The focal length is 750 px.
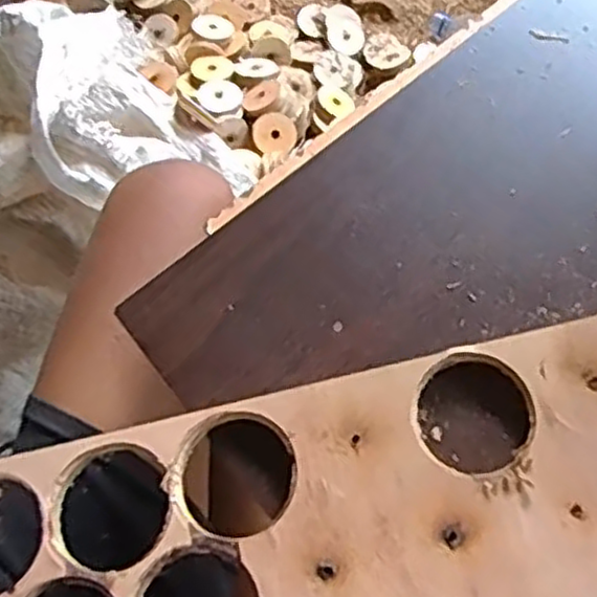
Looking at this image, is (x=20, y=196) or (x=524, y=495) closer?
(x=524, y=495)

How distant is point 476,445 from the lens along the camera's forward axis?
380 mm

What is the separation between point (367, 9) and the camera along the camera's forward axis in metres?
1.02

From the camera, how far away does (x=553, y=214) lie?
16.47 inches

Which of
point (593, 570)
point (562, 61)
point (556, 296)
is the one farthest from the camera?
point (562, 61)

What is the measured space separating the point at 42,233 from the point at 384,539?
56.1 cm

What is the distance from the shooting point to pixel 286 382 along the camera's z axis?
0.40 meters

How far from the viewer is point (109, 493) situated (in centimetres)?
48.6

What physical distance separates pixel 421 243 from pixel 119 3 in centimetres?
76.5

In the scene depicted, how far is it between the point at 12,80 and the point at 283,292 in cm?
51.8

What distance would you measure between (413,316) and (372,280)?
0.03 meters

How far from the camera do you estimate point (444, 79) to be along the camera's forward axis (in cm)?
45.6

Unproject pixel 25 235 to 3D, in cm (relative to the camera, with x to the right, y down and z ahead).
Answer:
(-27.9, -6.8, 79.2)

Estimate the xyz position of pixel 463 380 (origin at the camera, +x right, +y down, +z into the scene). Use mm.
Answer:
(85, 41, 391)

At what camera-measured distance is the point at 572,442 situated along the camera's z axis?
1.192 ft

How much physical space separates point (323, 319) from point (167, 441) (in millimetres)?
99

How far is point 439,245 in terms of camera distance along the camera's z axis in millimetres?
419

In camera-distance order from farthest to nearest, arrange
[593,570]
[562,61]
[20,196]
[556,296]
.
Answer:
[20,196]
[562,61]
[556,296]
[593,570]

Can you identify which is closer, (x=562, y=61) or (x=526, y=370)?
(x=526, y=370)

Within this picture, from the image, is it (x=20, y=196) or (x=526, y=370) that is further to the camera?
(x=20, y=196)

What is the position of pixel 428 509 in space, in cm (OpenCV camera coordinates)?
(6.1, 9.5, 35.9)

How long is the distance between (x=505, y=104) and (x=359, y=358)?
18.4 centimetres

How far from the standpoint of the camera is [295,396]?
38.5cm
